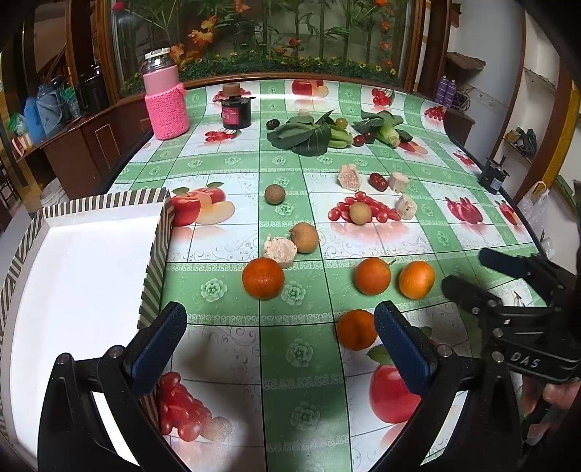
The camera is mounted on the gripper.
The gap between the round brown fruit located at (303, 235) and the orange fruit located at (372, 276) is 4.1 centimeters.
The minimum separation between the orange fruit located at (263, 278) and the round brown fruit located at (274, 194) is 8.8 centimeters.
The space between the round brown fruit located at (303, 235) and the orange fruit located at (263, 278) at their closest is 3.2 centimeters.
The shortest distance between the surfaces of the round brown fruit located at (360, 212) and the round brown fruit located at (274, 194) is 7.1 centimeters.
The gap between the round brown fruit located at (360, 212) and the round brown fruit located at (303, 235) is 5.2 centimeters.
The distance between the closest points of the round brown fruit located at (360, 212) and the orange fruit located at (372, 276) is 6.2 centimeters.
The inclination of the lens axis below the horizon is 49 deg.
